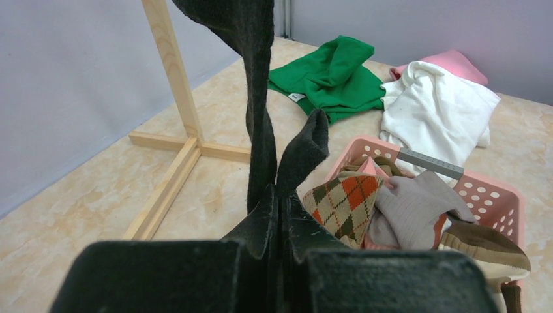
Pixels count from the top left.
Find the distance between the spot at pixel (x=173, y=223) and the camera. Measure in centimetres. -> Roughly 40.4 cm.
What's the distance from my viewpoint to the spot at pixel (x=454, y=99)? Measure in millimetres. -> Roughly 498 mm.
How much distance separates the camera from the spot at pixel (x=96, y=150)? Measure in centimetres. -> Roughly 52.1 cm.
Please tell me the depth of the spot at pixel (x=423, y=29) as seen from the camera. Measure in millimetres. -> Roughly 678 mm.
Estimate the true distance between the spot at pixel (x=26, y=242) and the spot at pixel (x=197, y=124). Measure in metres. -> Roughly 0.287 m.
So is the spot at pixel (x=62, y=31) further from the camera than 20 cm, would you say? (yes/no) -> Yes.
